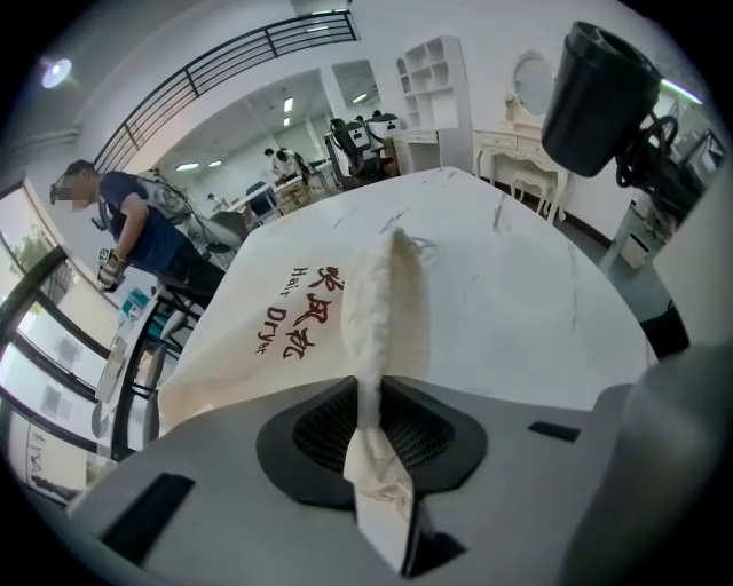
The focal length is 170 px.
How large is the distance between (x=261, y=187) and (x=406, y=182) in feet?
7.765

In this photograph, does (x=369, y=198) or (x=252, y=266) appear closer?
(x=252, y=266)

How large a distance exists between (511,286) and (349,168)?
8.770ft

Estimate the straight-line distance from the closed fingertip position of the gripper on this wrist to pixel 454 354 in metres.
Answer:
0.080

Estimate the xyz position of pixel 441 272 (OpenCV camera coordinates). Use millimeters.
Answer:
(92, -24, 206)

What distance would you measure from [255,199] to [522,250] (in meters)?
2.464

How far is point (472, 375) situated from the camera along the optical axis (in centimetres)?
12.9

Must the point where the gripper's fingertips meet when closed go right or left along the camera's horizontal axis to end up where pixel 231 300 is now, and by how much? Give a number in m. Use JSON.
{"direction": "left", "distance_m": 0.278}

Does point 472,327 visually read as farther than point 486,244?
No

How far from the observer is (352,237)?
1.006 ft

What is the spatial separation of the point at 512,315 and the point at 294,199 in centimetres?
450.7

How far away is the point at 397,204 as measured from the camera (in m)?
0.346

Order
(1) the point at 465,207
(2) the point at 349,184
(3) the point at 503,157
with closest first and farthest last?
(1) the point at 465,207 < (3) the point at 503,157 < (2) the point at 349,184

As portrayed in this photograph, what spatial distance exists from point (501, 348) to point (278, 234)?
1.650ft

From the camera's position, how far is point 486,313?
16.0 cm

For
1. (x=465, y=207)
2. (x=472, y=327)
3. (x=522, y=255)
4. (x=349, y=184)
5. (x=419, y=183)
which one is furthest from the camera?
(x=349, y=184)

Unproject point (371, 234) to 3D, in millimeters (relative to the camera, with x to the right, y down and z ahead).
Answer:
(6, -102, 296)

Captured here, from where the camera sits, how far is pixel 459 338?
0.503 ft

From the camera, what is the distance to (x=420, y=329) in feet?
0.531

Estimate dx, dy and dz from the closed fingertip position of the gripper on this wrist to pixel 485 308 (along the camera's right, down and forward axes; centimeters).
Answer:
(11.6, -3.6, 5.3)

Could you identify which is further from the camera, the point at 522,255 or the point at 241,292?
the point at 241,292

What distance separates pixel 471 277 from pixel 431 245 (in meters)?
0.079

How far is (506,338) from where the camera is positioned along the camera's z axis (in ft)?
0.453

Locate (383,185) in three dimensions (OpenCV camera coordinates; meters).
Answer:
(0.042, -0.297, 0.440)

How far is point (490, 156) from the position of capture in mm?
1480

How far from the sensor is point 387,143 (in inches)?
90.47

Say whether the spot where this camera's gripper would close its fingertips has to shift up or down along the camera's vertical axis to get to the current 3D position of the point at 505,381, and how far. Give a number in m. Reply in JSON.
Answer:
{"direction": "down", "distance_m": 0.025}
